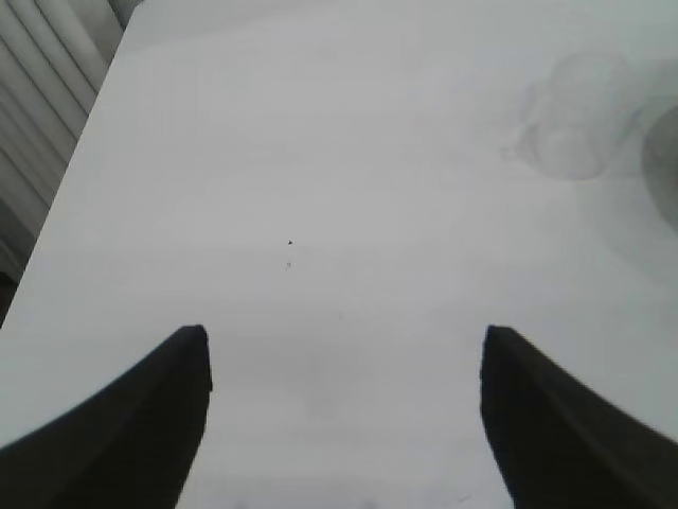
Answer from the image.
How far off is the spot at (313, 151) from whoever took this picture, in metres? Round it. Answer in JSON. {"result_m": 0.48}
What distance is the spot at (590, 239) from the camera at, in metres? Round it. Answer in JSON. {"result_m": 0.42}
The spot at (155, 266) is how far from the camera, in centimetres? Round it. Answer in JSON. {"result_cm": 44}
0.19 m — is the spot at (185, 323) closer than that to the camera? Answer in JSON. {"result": false}
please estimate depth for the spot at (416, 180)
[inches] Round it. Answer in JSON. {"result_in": 18}
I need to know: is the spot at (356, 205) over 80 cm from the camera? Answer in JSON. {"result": false}
